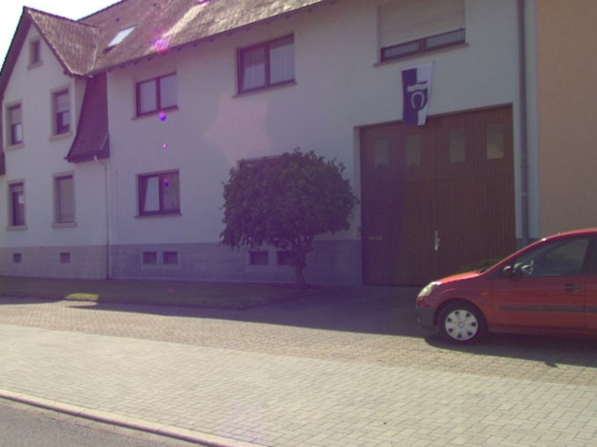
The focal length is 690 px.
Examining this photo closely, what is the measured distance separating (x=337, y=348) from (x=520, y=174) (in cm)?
638

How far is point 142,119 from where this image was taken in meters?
21.8

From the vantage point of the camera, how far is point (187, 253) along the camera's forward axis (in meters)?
19.8

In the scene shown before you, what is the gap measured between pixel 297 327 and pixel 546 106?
6.43 meters

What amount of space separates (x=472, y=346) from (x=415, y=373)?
4.79ft

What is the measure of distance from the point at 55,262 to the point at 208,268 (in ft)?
24.8

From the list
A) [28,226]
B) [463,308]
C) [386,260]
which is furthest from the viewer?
[28,226]

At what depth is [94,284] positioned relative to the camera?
2234 centimetres

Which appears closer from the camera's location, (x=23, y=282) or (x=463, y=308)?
(x=463, y=308)

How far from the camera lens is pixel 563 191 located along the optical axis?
14125 mm

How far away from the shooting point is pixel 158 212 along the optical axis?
840 inches

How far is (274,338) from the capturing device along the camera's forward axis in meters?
10.9

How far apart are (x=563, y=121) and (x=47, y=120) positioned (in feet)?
56.4

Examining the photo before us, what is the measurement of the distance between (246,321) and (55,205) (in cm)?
1381

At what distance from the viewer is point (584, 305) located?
8774 millimetres

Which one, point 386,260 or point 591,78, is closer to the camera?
point 591,78

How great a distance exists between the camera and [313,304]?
1507 cm

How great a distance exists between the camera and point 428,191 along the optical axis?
1599 cm

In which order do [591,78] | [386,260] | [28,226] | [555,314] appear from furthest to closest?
[28,226]
[386,260]
[591,78]
[555,314]

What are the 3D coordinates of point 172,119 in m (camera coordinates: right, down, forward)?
(-3.74, -2.98, 20.26)

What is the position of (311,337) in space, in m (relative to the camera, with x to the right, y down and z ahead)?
(0.17, 1.73, 10.98)

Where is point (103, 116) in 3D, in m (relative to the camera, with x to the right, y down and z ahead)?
(-6.54, -3.51, 22.65)

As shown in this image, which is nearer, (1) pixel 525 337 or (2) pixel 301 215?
(1) pixel 525 337
